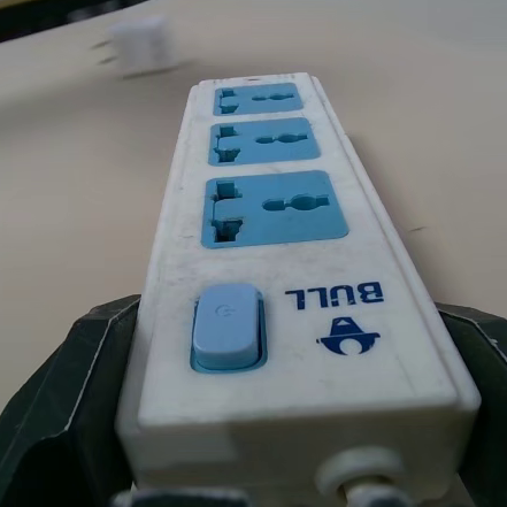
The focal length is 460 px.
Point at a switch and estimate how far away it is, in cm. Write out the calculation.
Position in the image: (225, 325)
Edge pixels: (192, 327), (264, 327)
Size in the image = 264 − 192 = 72 px
Actual size ≈ 1.2 cm
Depth = focal length × actual size / size in the image = 460 × 1.2 / 72 = 7.7 cm
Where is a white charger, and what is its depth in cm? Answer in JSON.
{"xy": [139, 46], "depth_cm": 33.6}
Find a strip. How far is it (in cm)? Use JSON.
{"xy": [275, 269], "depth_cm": 8.8}
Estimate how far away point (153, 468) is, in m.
0.066
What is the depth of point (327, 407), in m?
0.066
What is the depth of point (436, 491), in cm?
7.1
